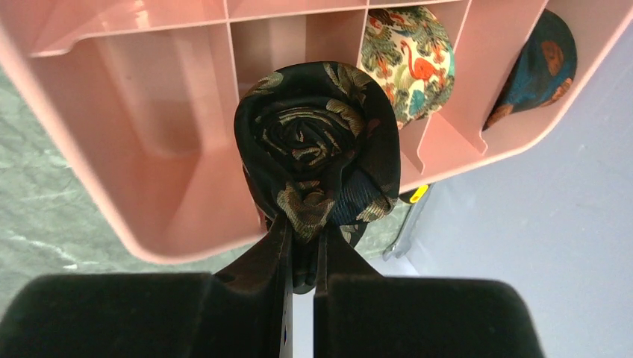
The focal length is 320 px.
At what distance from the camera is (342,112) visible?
142 mm

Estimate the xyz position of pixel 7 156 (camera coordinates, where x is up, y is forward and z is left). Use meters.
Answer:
(0.012, 0.182, 0.178)

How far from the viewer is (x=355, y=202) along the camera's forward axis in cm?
12.3

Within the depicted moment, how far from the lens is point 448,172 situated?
234 millimetres

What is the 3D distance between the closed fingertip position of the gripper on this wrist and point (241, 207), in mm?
64

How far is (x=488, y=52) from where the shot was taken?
0.216 meters

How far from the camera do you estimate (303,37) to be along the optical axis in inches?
8.09

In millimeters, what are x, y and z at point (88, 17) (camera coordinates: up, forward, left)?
(53, 105, 77)

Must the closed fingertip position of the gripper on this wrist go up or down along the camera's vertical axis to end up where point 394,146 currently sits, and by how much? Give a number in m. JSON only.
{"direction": "up", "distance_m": 0.031}

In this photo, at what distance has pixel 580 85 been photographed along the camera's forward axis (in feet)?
0.751

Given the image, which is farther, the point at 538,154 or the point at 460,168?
the point at 538,154

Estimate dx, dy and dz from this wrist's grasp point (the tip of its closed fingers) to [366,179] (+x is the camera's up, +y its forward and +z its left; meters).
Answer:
(0.018, -0.025, -0.023)

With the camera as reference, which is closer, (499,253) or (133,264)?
(133,264)

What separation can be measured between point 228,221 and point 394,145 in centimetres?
11.0

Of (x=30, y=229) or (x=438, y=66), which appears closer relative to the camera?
(x=438, y=66)

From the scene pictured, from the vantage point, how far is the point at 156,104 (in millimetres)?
194

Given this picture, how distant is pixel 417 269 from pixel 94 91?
18.86 inches

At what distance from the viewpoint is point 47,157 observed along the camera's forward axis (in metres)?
0.191

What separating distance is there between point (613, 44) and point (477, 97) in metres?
0.087

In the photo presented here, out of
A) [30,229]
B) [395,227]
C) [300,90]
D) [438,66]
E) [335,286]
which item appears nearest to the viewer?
[335,286]

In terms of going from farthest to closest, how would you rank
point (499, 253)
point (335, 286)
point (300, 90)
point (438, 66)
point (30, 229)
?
1. point (499, 253)
2. point (30, 229)
3. point (438, 66)
4. point (300, 90)
5. point (335, 286)

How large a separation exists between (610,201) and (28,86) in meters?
0.338

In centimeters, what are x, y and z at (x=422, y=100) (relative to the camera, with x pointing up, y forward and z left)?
(4.3, 17.9, -5.6)

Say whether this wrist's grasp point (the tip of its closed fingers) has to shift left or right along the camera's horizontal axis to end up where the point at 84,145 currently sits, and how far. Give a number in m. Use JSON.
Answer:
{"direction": "left", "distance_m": 0.081}

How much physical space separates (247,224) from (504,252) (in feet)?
0.949

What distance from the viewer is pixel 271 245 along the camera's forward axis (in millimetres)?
99

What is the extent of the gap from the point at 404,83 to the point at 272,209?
0.097 metres
